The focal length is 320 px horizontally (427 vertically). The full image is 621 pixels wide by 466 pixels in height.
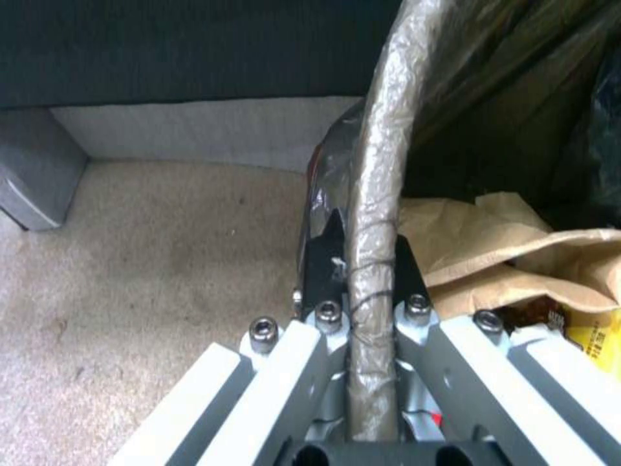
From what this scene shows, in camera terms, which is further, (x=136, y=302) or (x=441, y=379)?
(x=136, y=302)

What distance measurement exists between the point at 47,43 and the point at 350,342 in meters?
0.277

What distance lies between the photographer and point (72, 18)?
217 millimetres

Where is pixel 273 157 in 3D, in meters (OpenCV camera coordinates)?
(-0.060, -0.098, 0.526)

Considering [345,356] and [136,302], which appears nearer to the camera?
[345,356]

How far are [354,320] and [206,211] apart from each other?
46.8cm

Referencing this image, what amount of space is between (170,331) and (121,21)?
0.311m

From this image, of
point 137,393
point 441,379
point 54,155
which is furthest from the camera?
point 54,155

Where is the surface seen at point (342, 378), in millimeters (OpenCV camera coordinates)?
(10, 32, 95)

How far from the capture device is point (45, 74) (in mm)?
244

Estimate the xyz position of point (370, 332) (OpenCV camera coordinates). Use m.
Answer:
(0.018, 0.021, 0.091)

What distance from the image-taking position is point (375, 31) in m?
0.232

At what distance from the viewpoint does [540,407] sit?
6.4 cm

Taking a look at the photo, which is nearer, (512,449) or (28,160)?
(512,449)

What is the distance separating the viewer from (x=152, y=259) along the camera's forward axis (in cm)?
48.6

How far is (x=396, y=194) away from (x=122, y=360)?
45.1 centimetres

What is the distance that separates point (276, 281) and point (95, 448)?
269mm

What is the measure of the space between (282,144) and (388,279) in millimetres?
434

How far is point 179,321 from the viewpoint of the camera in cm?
44.3

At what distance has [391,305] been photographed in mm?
94

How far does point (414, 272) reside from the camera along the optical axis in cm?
11.3

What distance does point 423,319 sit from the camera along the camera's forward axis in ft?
0.309

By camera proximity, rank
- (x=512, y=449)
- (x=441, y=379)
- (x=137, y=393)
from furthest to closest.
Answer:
(x=137, y=393) > (x=441, y=379) > (x=512, y=449)
